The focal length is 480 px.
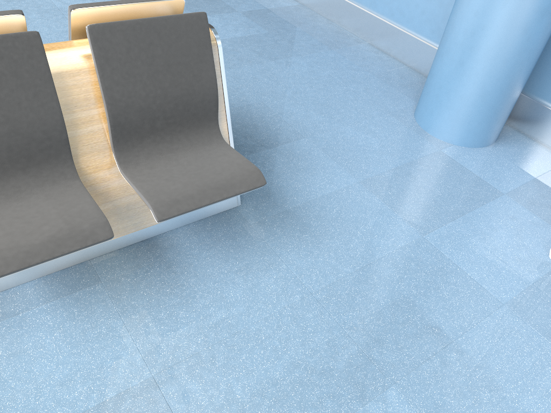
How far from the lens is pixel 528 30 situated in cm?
265

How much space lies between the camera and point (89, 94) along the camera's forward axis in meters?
1.85

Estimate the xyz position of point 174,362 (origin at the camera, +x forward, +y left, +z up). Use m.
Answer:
(1.75, 0.37, -0.57)

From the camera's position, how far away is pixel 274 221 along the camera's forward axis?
2.39 metres

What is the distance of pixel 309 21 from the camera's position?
178 inches

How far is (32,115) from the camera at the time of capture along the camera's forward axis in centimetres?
169

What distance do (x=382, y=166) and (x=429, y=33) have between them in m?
1.59

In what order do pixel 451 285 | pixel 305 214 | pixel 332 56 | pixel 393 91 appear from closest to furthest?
pixel 451 285, pixel 305 214, pixel 393 91, pixel 332 56

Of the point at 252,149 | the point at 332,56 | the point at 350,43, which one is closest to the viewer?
the point at 252,149

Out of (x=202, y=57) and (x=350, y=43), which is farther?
(x=350, y=43)

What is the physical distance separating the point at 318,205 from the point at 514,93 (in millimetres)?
1494

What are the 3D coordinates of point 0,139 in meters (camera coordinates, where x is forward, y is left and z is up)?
(1.66, 0.96, 0.23)

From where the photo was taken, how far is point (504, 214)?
267cm

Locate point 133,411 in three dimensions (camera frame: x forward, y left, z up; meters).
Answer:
(1.60, 0.48, -0.69)

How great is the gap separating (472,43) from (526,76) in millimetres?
422

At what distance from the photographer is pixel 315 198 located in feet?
8.40

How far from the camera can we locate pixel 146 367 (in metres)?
1.72

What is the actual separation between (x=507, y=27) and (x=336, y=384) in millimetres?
2153

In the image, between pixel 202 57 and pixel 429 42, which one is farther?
pixel 429 42

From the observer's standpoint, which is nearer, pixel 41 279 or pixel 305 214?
pixel 41 279

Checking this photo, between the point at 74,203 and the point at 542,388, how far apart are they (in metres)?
1.92

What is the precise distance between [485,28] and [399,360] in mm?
1946

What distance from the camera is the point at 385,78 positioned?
3.80m
